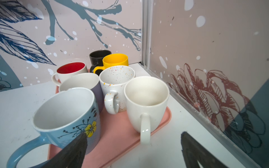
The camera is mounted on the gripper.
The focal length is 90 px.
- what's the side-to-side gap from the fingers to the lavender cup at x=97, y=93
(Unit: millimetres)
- 84 millimetres left
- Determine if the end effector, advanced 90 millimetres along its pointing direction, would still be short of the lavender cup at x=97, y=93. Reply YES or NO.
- YES
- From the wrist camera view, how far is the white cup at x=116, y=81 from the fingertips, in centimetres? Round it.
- About 21 centimetres
